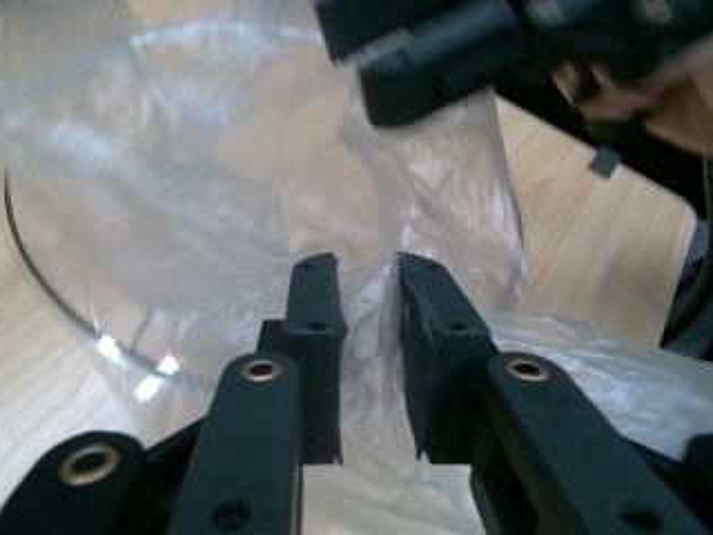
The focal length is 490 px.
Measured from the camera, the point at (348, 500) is 244 millimeters away.
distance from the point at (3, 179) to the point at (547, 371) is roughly 365 millimeters
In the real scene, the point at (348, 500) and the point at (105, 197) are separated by 230 millimeters, point to point.
